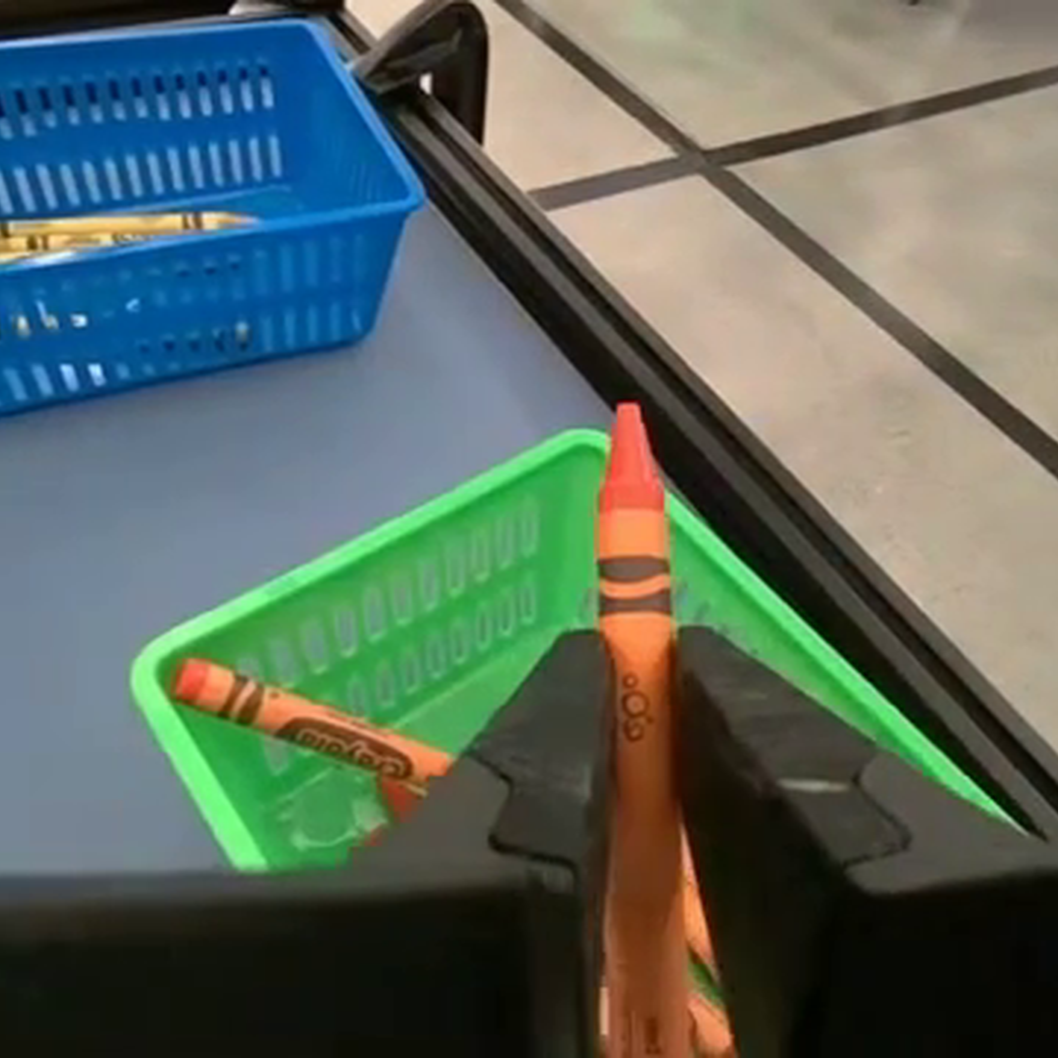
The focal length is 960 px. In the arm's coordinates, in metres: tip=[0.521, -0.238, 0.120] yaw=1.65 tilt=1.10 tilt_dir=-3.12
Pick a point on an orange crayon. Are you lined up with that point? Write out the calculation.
Orange crayon: at (627, 574)
Where the gripper would land if it went straight down: (636, 689)
Offset right in the image ≈ -0.004 m
Offset up in the image ≈ 0.006 m
Image right, in the arm's axes = (cos(yaw), sin(yaw)) = (cos(1.65), sin(1.65)) = (-0.079, 0.997)
Image up, in the arm's axes = (-sin(yaw), cos(yaw)) = (-0.997, -0.079)
Move = offset right × image right + offset up × image up = -0.004 × (-0.079, 0.997) + 0.006 × (-0.997, -0.079) = (-0.006, -0.004) m
Target = tip + move = (0.521, -0.238) + (-0.006, -0.004) = (0.515, -0.242) m
Distance to move = √((-0.006)² + (-0.004)²) = 0.007 m
Lined up (within 0.02 m)? 0.007 < 0.02, so yes
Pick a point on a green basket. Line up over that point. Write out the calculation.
Green basket: at (459, 633)
Where the gripper would land if it went straight down: (636, 689)
Offset right in the image ≈ -0.019 m
Offset up in the image ≈ 0.073 m
Image right, in the arm's axes = (cos(yaw), sin(yaw)) = (cos(1.65), sin(1.65)) = (-0.079, 0.997)
Image up, in the arm's axes = (-sin(yaw), cos(yaw)) = (-0.997, -0.079)
Move = offset right × image right + offset up × image up = -0.019 × (-0.079, 0.997) + 0.073 × (-0.997, -0.079) = (-0.071, -0.025) m
Target = tip + move = (0.521, -0.238) + (-0.071, -0.025) = (0.450, -0.263) m
Distance to move = √((-0.071)² + (-0.025)²) = 0.075 m
Lined up already (within 0.02 m)? 0.075 ≥ 0.02, so no
